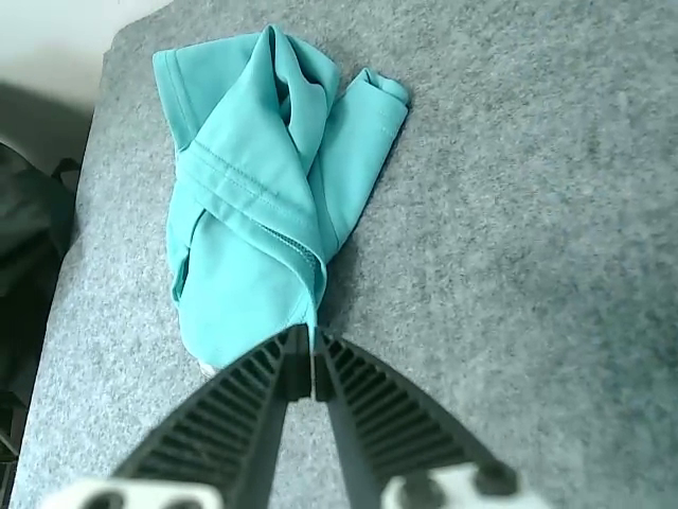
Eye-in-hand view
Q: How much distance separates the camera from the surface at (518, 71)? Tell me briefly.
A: 0.228 m or so.
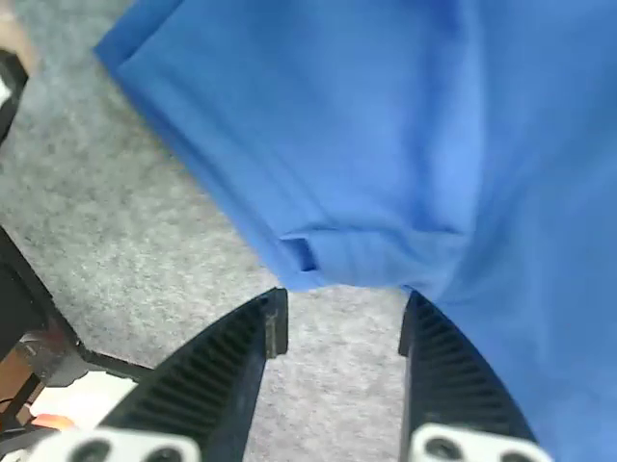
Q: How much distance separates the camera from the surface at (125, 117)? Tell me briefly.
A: 0.150 m or so.
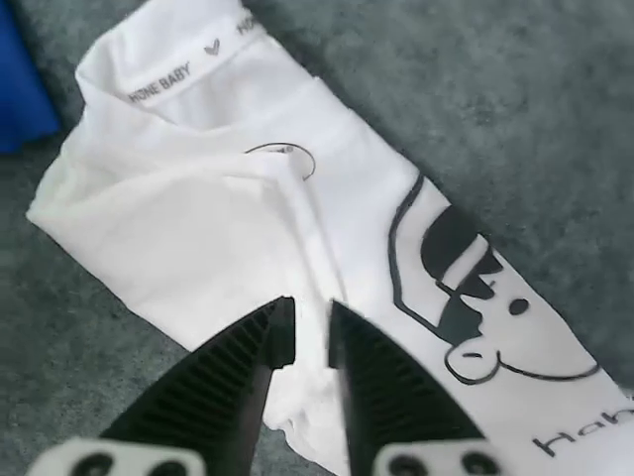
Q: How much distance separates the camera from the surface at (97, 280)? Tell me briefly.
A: 0.206 m or so.
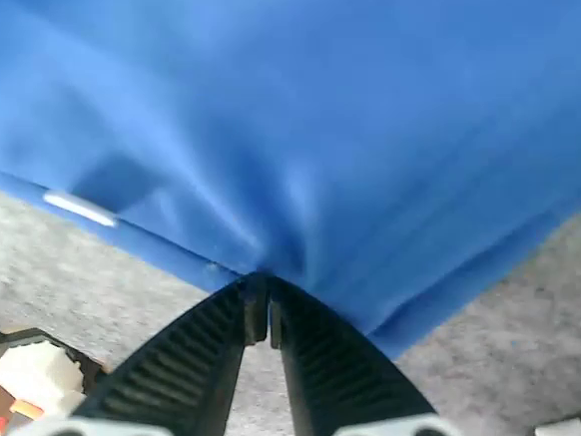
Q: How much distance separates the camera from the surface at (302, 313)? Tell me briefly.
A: 0.114 m or so.
